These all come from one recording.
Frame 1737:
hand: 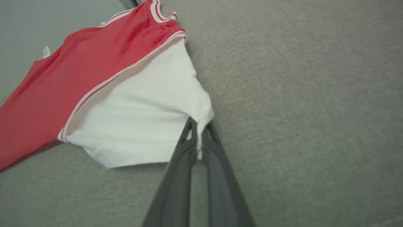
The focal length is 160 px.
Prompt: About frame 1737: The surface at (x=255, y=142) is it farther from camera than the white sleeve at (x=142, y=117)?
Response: no

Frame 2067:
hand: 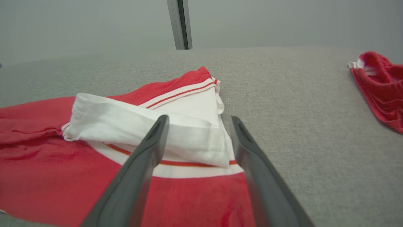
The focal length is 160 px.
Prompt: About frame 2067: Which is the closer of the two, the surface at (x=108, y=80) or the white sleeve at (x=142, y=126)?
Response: white sleeve at (x=142, y=126)

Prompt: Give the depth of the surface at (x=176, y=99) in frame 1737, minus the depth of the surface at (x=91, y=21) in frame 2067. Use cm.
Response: -46.4

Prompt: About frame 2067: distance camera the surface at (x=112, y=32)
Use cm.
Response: 61.1

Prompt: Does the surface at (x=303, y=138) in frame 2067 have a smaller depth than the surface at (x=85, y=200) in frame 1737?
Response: no

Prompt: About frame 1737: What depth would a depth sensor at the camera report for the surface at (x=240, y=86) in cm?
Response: 11.9

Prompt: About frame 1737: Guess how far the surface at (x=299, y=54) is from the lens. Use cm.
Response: 11.6

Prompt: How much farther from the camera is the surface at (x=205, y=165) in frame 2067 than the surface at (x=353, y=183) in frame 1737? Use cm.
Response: 5.7

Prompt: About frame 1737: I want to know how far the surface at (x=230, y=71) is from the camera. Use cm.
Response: 12.9

